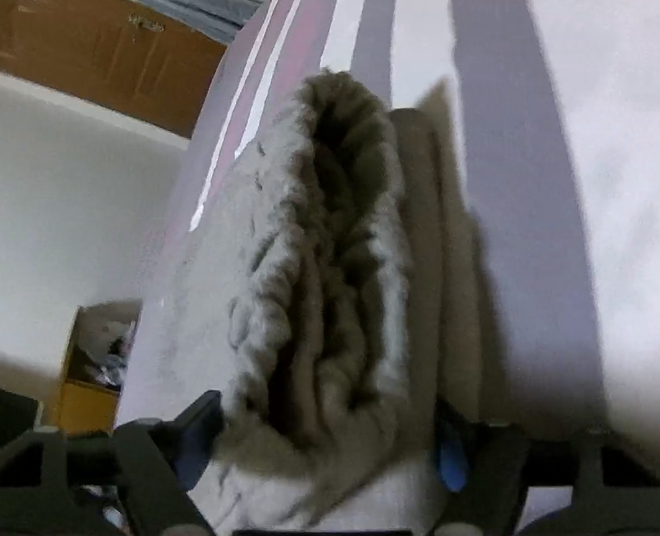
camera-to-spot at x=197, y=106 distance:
205.1 centimeters.
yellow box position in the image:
x=93, y=389
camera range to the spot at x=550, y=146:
13.4 centimeters.
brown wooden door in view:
YES.
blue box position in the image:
Blue box not visible.
